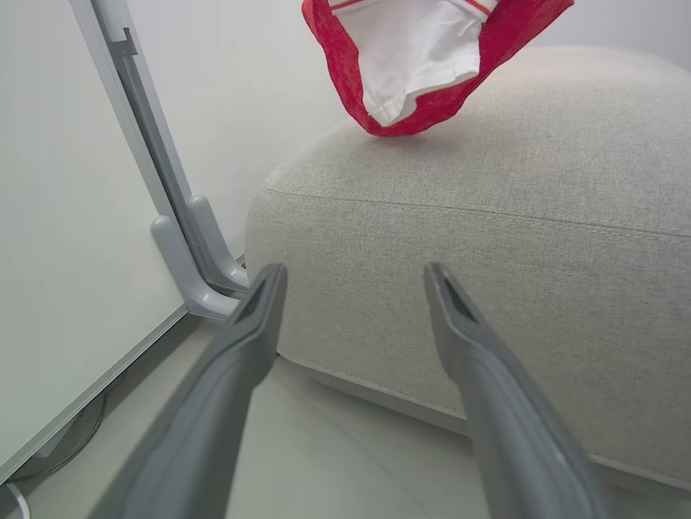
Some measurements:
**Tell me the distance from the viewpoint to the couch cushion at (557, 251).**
about 24.2 cm

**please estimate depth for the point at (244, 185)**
about 73.3 cm

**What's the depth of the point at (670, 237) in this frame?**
about 21.3 cm

